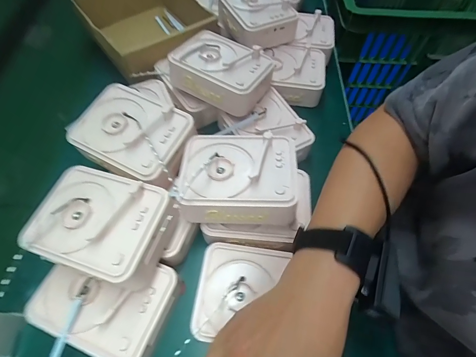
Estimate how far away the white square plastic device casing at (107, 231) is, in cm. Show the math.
Edges: (41, 203), (166, 246)
Physical size: about 13.7 cm
Size in the image = sqrt((166 - 41)^2 + (246 - 203)^2) = 132 px
Focal length: about 280 px
Distance = focal length * physical size / size in the image = 280 * 13.7 / 132 = 29.1 cm
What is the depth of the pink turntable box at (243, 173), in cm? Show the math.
Edges: (175, 182), (297, 182)
Physical size: about 14.0 cm
Size in the image = 297 - 175 = 122 px
Distance = focal length * physical size / size in the image = 280 * 14.0 / 122 = 32.1 cm
